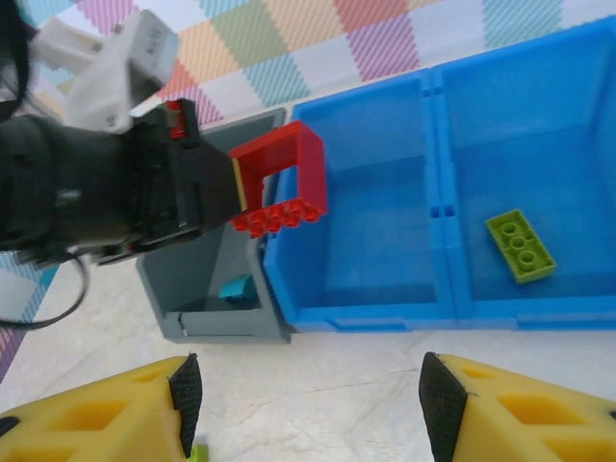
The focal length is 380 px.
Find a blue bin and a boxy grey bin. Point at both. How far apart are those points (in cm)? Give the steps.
Blue bin: pixel (364, 269), depth ≈ 41.2 cm
Boxy grey bin: pixel (185, 276), depth ≈ 45.2 cm
Offset in the image plane ≈ 20.8 cm
Depth offset = 45.2 − 41.2 = 4.0 cm
Distance = √(offset in the image plane² + depth offset²) = √(20.8² + 4.0²) = 21.2 cm
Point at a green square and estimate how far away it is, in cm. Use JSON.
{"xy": [246, 28], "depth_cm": 53.8}
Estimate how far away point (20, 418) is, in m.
0.06
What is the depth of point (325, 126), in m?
0.43
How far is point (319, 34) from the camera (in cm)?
53.2
